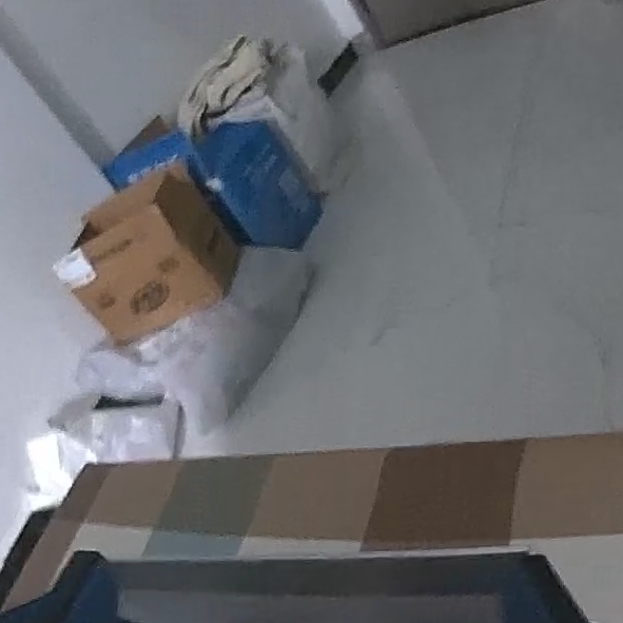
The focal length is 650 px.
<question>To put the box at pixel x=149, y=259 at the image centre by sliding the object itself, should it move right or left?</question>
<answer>right</answer>
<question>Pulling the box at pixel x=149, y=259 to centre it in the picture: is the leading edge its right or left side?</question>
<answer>right</answer>
